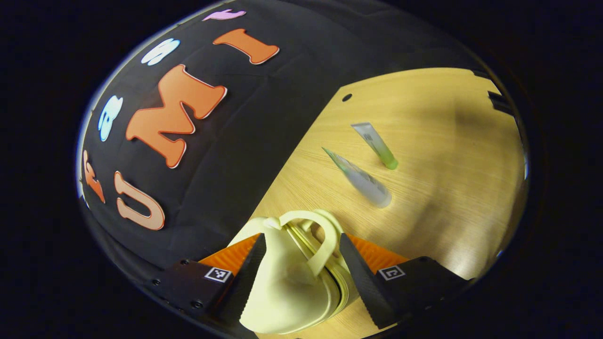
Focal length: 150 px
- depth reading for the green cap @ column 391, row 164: 23 cm.
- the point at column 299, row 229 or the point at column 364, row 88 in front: The point at column 299, row 229.
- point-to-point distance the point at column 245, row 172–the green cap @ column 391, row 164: 53 cm.
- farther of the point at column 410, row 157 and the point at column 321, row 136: The point at column 321, row 136.
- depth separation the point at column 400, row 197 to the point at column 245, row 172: 38 cm.
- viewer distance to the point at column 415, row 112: 25 cm.
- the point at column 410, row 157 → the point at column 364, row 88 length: 41 cm.
